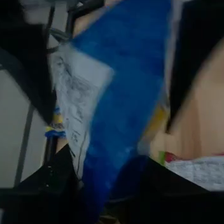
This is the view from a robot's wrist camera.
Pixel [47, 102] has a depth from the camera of 13.3 cm.
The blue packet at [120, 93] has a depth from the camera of 6.6 cm.
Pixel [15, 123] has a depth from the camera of 182.2 cm.
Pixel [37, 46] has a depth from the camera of 12.4 cm.
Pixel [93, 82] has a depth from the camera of 7.1 cm.
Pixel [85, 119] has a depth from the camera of 7.0 cm.
